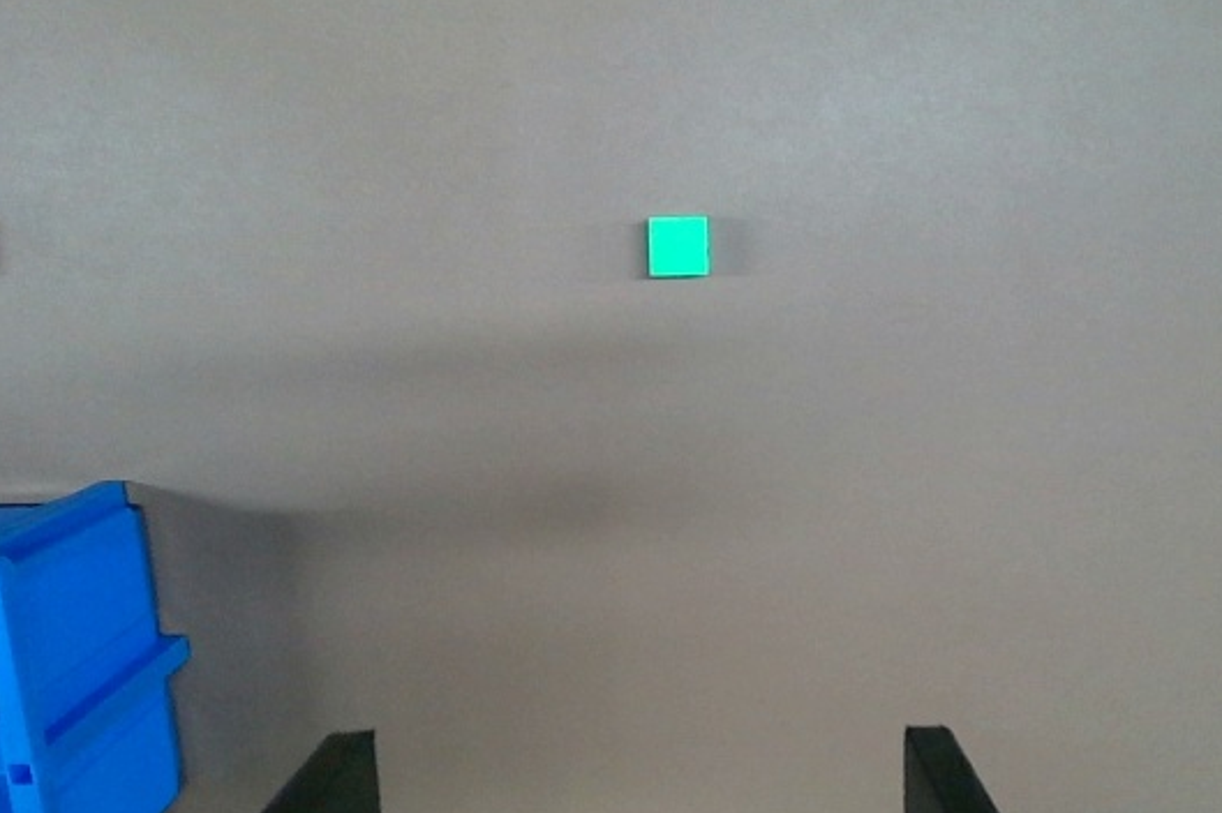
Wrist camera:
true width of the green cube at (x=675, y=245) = 38mm
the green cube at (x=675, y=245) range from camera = 548mm
